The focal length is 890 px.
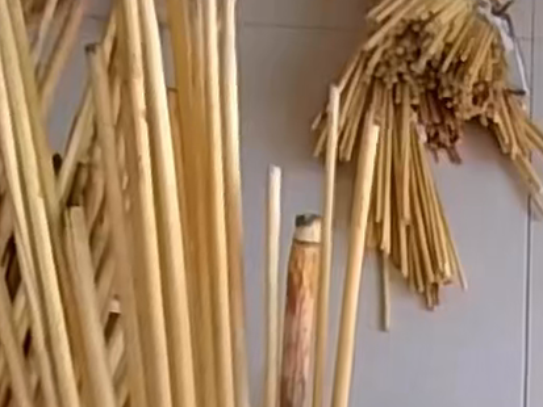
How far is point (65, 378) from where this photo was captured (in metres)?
0.409

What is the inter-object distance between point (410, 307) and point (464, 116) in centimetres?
28.6

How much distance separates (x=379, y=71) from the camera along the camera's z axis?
111.3 centimetres

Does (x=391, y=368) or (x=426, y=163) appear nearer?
(x=391, y=368)

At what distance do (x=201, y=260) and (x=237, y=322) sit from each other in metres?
0.034

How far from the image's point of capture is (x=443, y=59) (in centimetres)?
108.5

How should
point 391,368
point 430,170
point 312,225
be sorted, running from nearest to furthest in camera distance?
point 312,225 < point 391,368 < point 430,170

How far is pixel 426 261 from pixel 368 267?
0.065m

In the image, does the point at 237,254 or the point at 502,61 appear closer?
the point at 237,254

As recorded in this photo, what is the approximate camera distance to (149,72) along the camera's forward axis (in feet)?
1.361

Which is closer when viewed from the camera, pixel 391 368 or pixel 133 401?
pixel 133 401

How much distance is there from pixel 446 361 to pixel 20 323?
589 mm

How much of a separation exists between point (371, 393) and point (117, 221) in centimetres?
54.2

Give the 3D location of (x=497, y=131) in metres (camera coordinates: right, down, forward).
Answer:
(0.281, -0.090, 1.091)

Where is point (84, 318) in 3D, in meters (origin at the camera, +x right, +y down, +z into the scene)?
(-0.080, 0.051, 0.420)

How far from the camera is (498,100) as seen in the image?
110.7cm

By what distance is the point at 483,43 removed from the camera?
1110 mm

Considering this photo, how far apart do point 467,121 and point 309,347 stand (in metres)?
0.755

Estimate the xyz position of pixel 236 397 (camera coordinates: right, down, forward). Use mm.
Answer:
(-15, 87, 411)

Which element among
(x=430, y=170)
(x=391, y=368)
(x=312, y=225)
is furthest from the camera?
(x=430, y=170)

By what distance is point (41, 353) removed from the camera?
1.344 ft

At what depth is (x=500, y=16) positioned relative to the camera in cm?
116.9

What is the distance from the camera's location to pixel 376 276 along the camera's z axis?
0.986 metres
